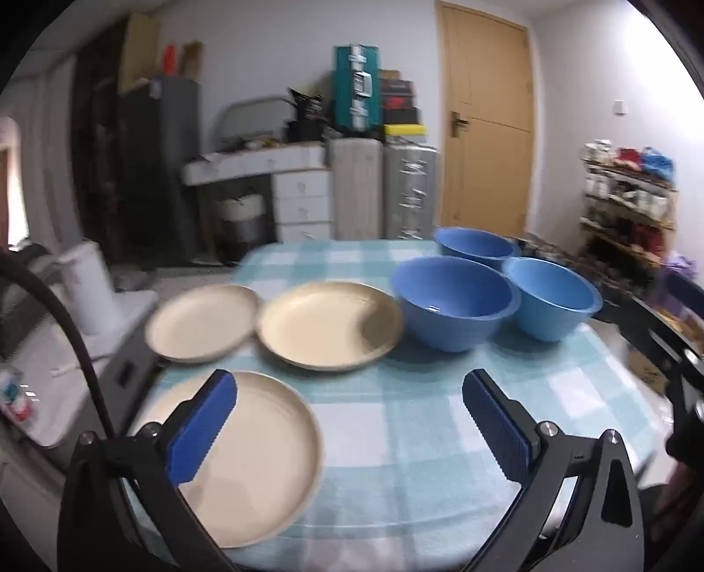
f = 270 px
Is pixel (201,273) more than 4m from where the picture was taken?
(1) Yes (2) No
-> 2
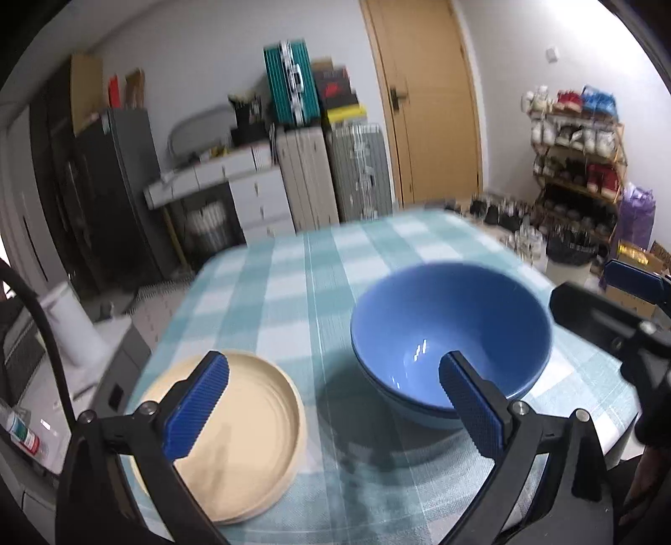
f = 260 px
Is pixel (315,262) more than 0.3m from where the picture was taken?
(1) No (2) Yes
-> 2
